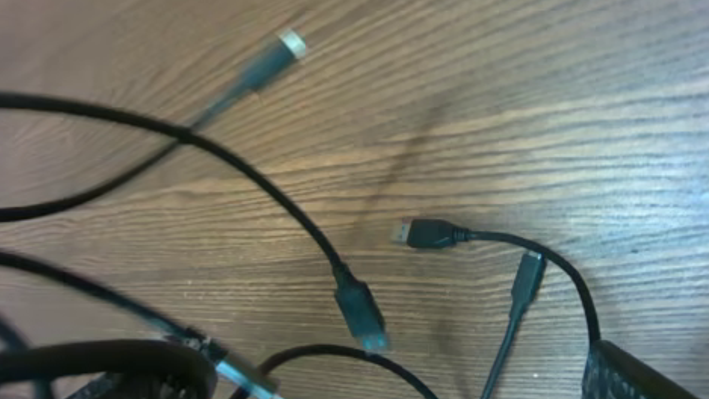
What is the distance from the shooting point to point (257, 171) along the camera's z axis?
0.381 meters

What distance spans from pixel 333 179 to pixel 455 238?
0.331ft

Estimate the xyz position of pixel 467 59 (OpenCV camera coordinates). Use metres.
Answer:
(0.069, -0.084, 0.288)

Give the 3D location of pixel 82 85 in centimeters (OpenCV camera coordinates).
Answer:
(-30.4, -12.9, 57.4)

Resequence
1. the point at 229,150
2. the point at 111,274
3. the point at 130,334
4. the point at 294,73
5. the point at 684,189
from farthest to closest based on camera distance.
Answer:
the point at 111,274
the point at 130,334
the point at 229,150
the point at 294,73
the point at 684,189

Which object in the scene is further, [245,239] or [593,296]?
[245,239]

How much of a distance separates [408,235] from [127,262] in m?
0.304

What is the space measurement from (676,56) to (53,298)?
0.602 metres

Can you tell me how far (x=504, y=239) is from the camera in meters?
0.262

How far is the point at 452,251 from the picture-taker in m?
0.281

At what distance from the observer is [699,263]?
0.208 m

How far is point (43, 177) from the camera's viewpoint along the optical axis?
0.602 metres

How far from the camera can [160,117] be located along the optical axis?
0.474 meters

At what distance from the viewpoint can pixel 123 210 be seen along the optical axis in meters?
0.492

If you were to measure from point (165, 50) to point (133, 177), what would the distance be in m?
0.125

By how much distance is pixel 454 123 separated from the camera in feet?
0.948

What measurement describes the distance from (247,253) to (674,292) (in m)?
0.283

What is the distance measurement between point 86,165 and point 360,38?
1.185ft

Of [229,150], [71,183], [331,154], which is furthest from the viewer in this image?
[71,183]

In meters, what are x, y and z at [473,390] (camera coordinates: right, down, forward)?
(0.065, 0.104, 0.264)

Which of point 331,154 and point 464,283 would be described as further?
point 331,154

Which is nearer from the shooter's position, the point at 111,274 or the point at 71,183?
the point at 111,274

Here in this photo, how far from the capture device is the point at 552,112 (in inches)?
10.01
